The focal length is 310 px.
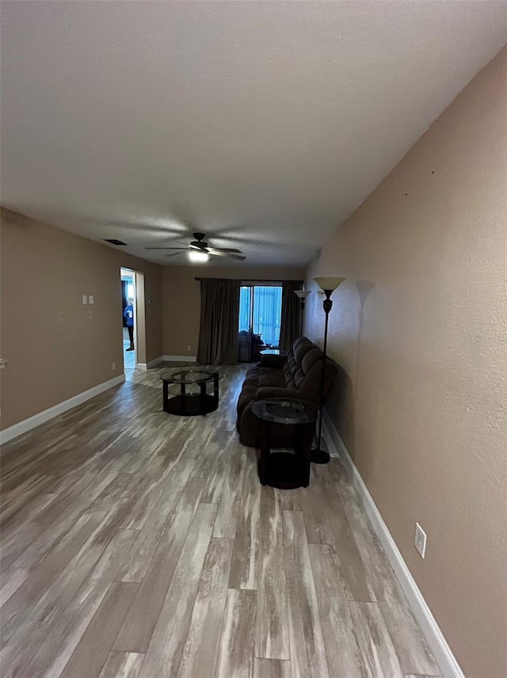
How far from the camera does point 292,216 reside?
3113mm

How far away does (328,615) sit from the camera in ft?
4.86

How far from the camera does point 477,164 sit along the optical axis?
1151 millimetres

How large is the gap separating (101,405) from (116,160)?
3.45 meters

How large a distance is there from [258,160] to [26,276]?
2937mm

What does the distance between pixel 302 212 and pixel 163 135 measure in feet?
5.42

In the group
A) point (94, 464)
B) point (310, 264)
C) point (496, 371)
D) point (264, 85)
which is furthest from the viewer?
point (310, 264)

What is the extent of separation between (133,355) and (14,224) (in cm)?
519

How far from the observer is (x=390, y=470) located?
1.86 metres

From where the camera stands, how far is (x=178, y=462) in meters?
2.87

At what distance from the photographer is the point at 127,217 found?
3219mm

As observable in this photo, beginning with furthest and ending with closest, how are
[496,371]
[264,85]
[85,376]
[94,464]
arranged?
[85,376] → [94,464] → [264,85] → [496,371]

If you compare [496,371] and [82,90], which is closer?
[496,371]

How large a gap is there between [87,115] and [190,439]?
2.85m

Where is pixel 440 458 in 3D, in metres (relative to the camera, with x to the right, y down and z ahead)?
(0.80, 0.51, 1.34)

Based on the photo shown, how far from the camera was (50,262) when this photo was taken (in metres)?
3.75

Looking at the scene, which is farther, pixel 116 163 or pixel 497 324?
pixel 116 163

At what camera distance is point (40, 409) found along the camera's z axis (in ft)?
12.0

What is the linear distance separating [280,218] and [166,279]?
4914 mm

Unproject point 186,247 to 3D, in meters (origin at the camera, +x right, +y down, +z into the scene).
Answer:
(-1.06, -1.45, 4.94)

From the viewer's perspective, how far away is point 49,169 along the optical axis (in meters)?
2.11

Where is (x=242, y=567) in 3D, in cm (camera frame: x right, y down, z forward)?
(-6, 128, 174)

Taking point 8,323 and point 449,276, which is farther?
point 8,323
